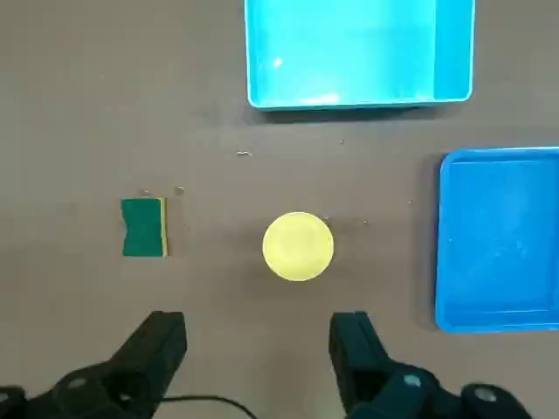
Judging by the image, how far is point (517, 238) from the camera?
2.029ft

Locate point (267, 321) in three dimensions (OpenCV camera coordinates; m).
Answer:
(-0.027, 0.205, 0.637)

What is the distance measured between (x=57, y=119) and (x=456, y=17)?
2.203 ft

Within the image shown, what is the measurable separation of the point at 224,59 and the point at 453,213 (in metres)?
0.49

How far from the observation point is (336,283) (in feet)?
2.06

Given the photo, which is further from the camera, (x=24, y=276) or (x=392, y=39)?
(x=24, y=276)

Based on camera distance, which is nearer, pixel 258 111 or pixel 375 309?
pixel 258 111

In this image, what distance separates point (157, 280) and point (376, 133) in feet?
1.56

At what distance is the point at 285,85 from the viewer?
57.7cm

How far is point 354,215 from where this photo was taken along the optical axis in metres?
0.61

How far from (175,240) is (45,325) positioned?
11.80 inches

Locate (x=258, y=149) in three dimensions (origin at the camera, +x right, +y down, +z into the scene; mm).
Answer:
(-41, -111, 591)

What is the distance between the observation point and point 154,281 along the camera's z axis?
0.62 meters

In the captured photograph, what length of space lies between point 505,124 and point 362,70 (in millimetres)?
271

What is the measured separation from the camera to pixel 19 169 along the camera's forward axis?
589 millimetres

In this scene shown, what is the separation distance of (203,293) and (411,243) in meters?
0.40

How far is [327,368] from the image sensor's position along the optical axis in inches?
25.65

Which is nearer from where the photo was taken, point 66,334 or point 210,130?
point 210,130

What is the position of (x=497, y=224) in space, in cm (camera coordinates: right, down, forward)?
(39.5, 2.1, 61.5)

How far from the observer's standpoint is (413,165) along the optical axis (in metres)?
0.60

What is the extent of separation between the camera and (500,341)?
2.133 ft
